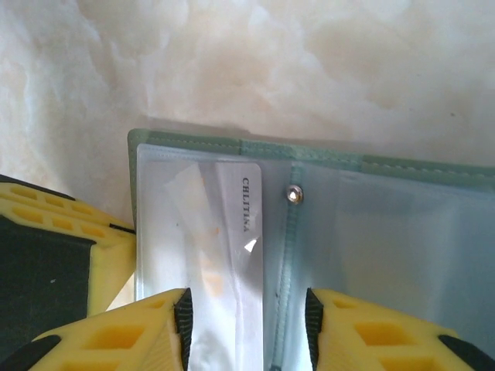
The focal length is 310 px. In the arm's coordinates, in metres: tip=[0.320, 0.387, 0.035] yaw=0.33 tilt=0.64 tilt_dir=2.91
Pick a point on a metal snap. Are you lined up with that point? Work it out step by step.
Metal snap: at (295, 192)
Where the gripper would land if it went straight down: (281, 278)
Error right in the picture ~ 0.005 m
Error up in the picture ~ 0.032 m
Picture right, in the arm's axes = (cos(yaw), sin(yaw)) = (cos(0.33), sin(0.33)) = (0.946, 0.324)
Picture up, in the arm's axes = (-sin(yaw), cos(yaw)) = (-0.324, 0.946)
Move = error right * picture right + error up * picture up = 0.005 * (0.946, 0.324) + 0.032 * (-0.324, 0.946) = (-0.006, 0.032) m
New position = tip + move = (0.320, 0.387) + (-0.006, 0.032) = (0.314, 0.419) m
Distance to move = sqrt((-0.006)**2 + 0.032**2) = 0.033 m
Lined up (within 0.02 m)? 0.033 >= 0.02, so no
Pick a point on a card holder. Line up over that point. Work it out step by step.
Card holder: at (404, 245)
Where the gripper would land if it went straight down: (281, 278)
Error right in the picture ~ 0.039 m
Error up in the picture ~ 0.019 m
Picture right, in the arm's axes = (cos(yaw), sin(yaw)) = (cos(0.33), sin(0.33)) = (0.946, 0.324)
Picture up, in the arm's axes = (-sin(yaw), cos(yaw)) = (-0.324, 0.946)
Move = error right * picture right + error up * picture up = 0.039 * (0.946, 0.324) + 0.019 * (-0.324, 0.946) = (0.031, 0.031) m
New position = tip + move = (0.320, 0.387) + (0.031, 0.031) = (0.351, 0.418) m
Distance to move = sqrt(0.031**2 + 0.031**2) = 0.044 m
Lined up before moving (within 0.02 m)? 0.044 >= 0.02, so no
